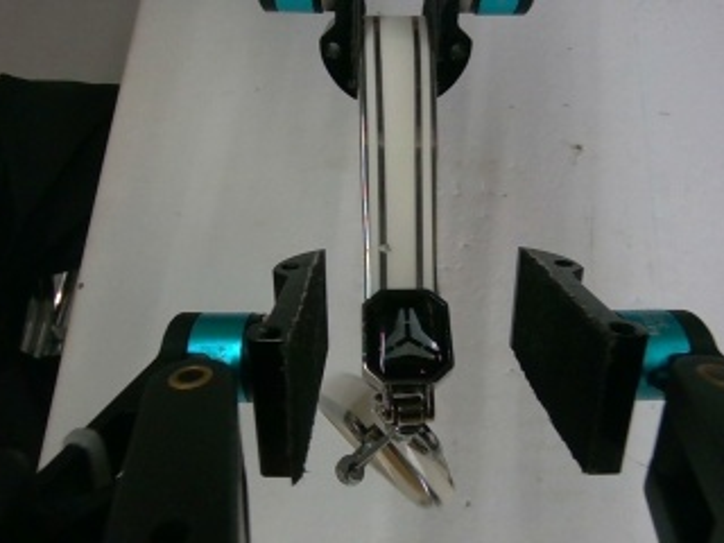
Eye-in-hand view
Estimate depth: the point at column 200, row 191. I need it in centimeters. 26.3
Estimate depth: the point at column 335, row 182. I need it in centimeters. 26.4
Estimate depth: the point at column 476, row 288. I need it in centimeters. 24.8
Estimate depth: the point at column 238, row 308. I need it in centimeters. 24.5
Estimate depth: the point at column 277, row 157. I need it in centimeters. 26.8
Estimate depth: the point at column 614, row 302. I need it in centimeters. 24.7
